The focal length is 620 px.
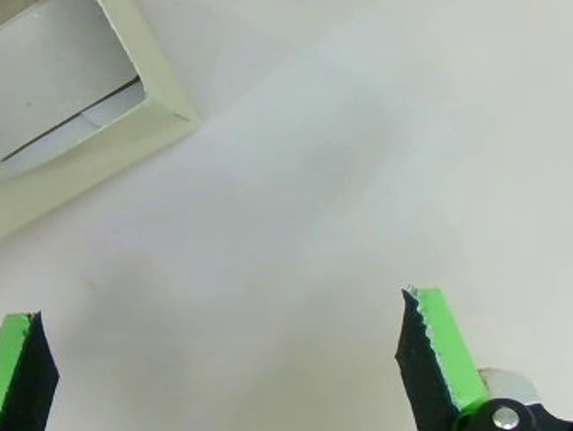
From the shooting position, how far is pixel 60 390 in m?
0.245

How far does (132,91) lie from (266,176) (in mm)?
64

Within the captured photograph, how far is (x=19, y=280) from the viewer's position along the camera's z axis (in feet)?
0.802

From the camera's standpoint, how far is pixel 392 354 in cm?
24.1

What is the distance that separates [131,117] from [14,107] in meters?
0.100

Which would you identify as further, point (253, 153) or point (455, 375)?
point (253, 153)

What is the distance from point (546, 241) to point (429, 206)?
0.052 metres

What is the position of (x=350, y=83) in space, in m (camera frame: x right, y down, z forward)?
(0.026, -0.051, 0.239)

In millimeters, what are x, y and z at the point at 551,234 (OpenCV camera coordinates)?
(108, 9, 238)

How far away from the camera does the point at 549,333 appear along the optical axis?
239mm

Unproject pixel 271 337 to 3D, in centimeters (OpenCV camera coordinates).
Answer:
(-0.5, 4.8, 24.2)

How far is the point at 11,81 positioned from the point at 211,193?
100mm

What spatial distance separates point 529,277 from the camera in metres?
0.239

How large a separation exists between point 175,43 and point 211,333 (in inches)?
4.61

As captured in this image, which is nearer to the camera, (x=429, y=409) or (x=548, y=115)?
(x=429, y=409)

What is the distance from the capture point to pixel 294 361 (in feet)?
0.794

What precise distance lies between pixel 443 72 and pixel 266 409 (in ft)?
0.494

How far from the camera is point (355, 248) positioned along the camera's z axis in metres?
0.241

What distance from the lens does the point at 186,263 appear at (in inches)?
9.54

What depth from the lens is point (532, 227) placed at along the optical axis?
239 mm
